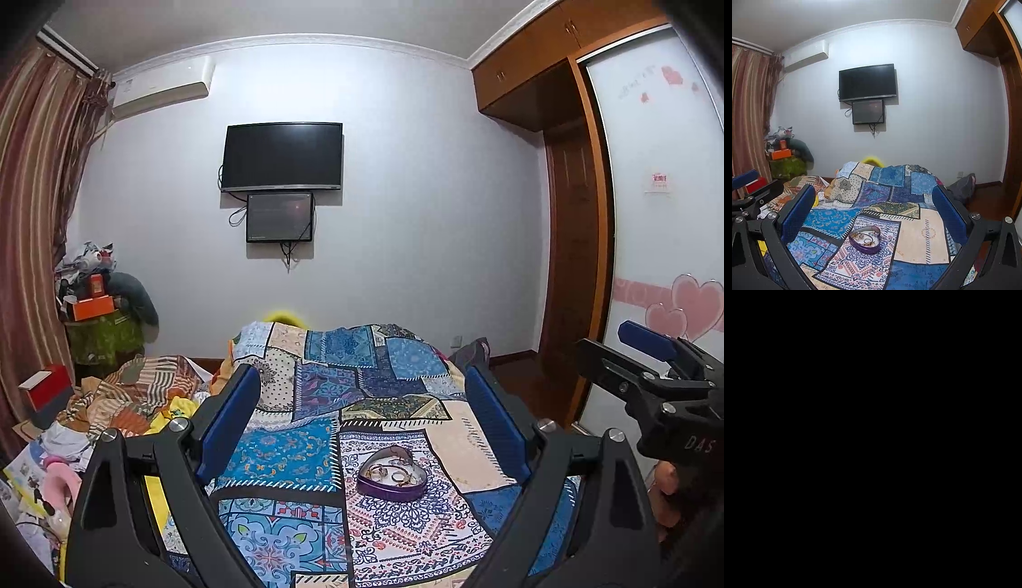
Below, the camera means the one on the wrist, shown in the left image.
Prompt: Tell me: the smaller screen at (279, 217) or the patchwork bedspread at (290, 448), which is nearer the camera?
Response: The patchwork bedspread

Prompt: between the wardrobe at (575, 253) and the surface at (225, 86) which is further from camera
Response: The wardrobe at (575, 253)

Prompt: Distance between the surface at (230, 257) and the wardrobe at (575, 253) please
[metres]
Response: 2.386 metres

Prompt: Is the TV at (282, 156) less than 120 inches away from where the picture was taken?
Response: Yes

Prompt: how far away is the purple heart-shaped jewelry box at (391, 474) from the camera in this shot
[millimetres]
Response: 346 millimetres

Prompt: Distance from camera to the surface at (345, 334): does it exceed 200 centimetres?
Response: No

